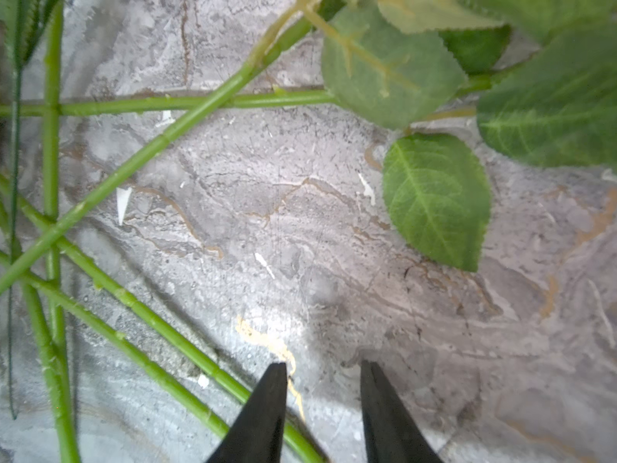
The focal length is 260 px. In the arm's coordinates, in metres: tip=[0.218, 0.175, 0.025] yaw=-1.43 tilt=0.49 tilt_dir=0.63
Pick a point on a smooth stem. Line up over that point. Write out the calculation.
Smooth stem: at (167, 381)
Going straight down, the gripper lands at: (338, 350)
Offset right in the image ≈ -0.081 m
Offset up in the image ≈ -0.020 m
Image right, in the arm's axes = (cos(yaw), sin(yaw)) = (cos(-1.43), sin(-1.43)) = (0.140, -0.990)
Image up, in the arm's axes = (-sin(yaw), cos(yaw)) = (0.990, 0.140)
Move = offset right × image right + offset up × image up = -0.081 × (0.140, -0.990) + (-0.020) × (0.990, 0.140) = (-0.031, 0.077) m
New position = tip + move = (0.218, 0.175) + (-0.031, 0.077) = (0.187, 0.252) m
Distance to move = √((-0.031)² + 0.077²) = 0.083 m
Lined up already (within 0.02 m)? 0.083 ≥ 0.02, so no
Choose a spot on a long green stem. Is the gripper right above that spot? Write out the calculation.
Long green stem: at (105, 282)
Going straight down, the gripper lands at: (338, 350)
Offset right in the image ≈ -0.111 m
Offset up in the image ≈ 0.024 m
Image right, in the arm's axes = (cos(yaw), sin(yaw)) = (cos(-1.43), sin(-1.43)) = (0.140, -0.990)
Image up, in the arm's axes = (-sin(yaw), cos(yaw)) = (0.990, 0.140)
Move = offset right × image right + offset up × image up = -0.111 × (0.140, -0.990) + 0.024 × (0.990, 0.140) = (0.008, 0.113) m
New position = tip + move = (0.218, 0.175) + (0.008, 0.113) = (0.226, 0.288) m
Distance to move = √(0.008² + 0.113²) = 0.113 m
Lined up (within 0.02 m)? 0.113 ≥ 0.02, so no
